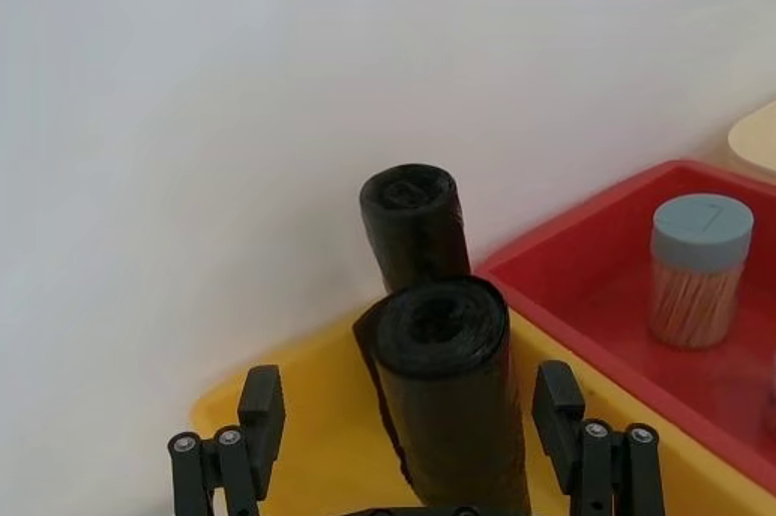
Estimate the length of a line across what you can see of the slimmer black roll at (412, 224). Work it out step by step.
Physical size ≈ 4.3 cm
Endpoints: (366, 236), (461, 213)
Size in the image = √((461 - 366)² + (236 - 213)²) = 98 px
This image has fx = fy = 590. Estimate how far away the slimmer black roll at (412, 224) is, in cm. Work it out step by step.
Distance = focal length · physical size / size in the image = 590 · 4.3 / 98 = 25.9 cm
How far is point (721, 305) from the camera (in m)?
0.339
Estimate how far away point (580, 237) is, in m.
0.392
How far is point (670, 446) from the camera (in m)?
0.233
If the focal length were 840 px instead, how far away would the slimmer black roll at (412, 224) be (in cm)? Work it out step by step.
Distance = focal length · physical size / size in the image = 840 · 4.3 / 98 = 36.9 cm
